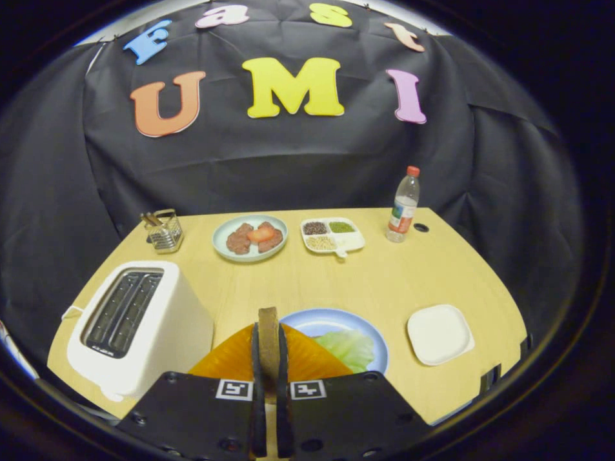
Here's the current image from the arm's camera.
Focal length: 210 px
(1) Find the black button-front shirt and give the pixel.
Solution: Not in view
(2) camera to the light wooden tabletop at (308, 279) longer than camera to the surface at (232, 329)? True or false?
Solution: True
